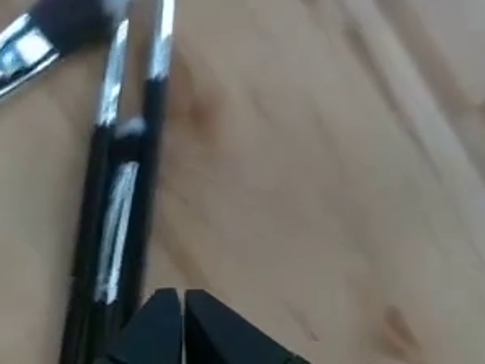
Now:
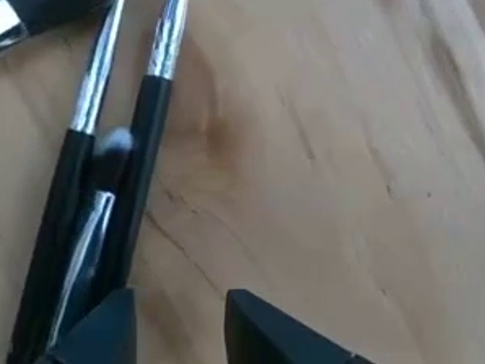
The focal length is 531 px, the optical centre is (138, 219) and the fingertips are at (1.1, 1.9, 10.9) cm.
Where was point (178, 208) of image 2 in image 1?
[176, 170]
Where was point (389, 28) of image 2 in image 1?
[315, 23]
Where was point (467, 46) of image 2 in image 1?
[372, 28]
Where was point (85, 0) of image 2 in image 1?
[95, 29]
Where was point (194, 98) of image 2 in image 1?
[177, 90]
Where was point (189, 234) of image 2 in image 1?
[185, 188]
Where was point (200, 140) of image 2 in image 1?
[185, 120]
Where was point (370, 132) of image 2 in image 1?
[311, 103]
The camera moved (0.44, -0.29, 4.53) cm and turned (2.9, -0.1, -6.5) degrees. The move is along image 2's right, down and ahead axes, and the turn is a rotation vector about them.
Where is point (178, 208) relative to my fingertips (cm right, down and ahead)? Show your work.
In image 1: (176, 170)
Lens distortion: small
Without the rotation = (176, 170) rotated by (-2.9, 0.1, 6.5) degrees = (181, 202)
Shift in y = 202 - 208 = -6 px, too small to triangulate
Estimated depth ≈ 11.4 cm
Right of the camera = (x - centre x) * depth / focal length = (178 - 138) * 11.4 / 531 = 0.9 cm
Down from the camera = (y - centre y) * depth / focal length = (208 - 219) * 11.4 / 531 = -0.2 cm
From the fingertips = (right, down, depth) - fingertips = (0.9, -0.2, 11.4) - (1.1, 1.9, 10.9) = (-0.2, -2.1, 0.5) cm
Would closing now pinch that exact spot? maybe
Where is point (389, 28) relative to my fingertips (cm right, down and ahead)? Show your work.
In image 1: (315, 23)
Lens distortion: small
Without the rotation = (315, 23) rotated by (-2.9, 0.1, 6.5) degrees = (332, 74)
Shift in x = 332 - 389 = -57 px
Pixels from centre = 332 - 138 = 194 px
Depth = (focal length * move right - pixels from centre * move ahead) / shift = (531 * 0.44 - 194 * 4.53) / (-57) = (233.64 - 878.82) / (-57) = -645.18 / (-57) = 11.3 cm
Right of the camera = (x - centre x) * depth / focal length = (389 - 138) * 11.3 / 531 = 5.3 cm
Down from the camera = (y - centre y) * depth / focal length = (28 - 219) * 11.3 / 531 = -4.1 cm
From the fingertips = (right, down, depth) - fingertips = (5.3, -4.1, 11.3) - (1.1, 1.9, 10.9) = (4.2, -6.0, 0.4) cm
Would closing now pinch that exact spot? no
